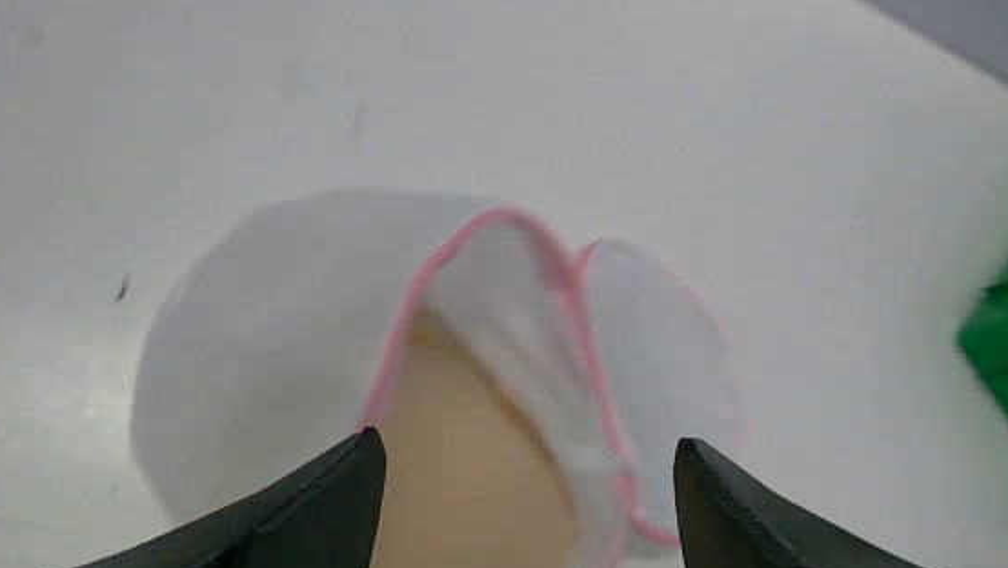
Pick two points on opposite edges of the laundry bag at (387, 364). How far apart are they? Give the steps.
Physical size ≈ 23.9 cm
Edges: (235, 229), (616, 567)
Size in the image = √((616 − 235)² + (567 − 229)²) = 509 px
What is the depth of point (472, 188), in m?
0.402
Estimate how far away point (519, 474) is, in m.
0.296
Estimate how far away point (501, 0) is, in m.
0.439
